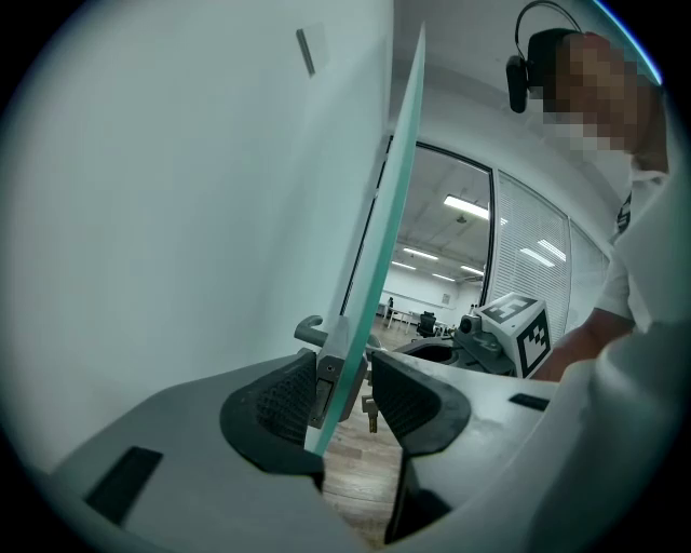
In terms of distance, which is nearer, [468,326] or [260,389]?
[260,389]

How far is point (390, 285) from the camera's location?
4.166 metres

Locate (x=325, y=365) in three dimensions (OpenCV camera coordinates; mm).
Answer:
(-13, 67, 110)

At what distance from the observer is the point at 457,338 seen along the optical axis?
0.562ft

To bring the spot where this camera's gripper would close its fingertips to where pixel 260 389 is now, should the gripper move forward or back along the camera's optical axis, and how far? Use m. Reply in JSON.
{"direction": "back", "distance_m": 0.058}

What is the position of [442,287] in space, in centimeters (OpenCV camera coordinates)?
(265.0, 34.6, 400.4)

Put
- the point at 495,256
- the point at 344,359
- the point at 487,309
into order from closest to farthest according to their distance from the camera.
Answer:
the point at 344,359, the point at 487,309, the point at 495,256

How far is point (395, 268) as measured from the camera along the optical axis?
4144 millimetres

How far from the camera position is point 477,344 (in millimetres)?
135

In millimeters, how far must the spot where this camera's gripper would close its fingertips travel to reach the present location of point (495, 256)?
1280

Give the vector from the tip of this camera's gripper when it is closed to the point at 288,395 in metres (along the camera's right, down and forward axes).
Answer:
(-0.034, 0.003, -0.046)

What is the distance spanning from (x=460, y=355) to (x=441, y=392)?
5.21 inches

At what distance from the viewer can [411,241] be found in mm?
4066

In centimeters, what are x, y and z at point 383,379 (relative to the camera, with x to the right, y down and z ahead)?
(2.2, 5.8, 8.0)

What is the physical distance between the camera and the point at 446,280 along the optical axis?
398.7cm

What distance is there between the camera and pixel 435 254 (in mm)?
3936

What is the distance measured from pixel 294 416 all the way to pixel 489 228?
1.439m

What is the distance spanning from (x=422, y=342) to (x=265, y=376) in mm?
185

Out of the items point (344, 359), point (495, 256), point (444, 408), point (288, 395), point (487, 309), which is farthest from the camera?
point (495, 256)

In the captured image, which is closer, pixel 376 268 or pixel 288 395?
pixel 288 395

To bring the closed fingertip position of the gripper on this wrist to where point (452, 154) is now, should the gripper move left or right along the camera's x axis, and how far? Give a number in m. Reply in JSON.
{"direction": "right", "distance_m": 0.841}

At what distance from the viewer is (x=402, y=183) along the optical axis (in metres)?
0.108

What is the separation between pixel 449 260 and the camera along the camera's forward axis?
391.9 cm

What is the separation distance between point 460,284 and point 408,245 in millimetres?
1849

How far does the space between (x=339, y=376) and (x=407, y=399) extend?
6.1 cm

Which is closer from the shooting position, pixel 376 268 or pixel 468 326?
pixel 376 268
